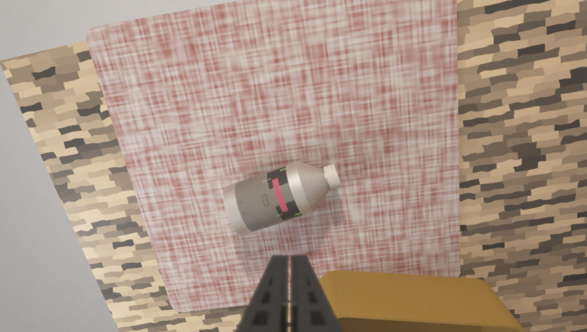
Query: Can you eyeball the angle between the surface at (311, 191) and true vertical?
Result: About 54 degrees
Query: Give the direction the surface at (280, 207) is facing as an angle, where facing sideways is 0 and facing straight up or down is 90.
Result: About 84 degrees
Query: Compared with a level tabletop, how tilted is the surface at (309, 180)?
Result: About 46 degrees
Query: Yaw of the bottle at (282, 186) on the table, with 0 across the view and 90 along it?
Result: About 21 degrees
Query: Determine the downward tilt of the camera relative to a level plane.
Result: About 72 degrees
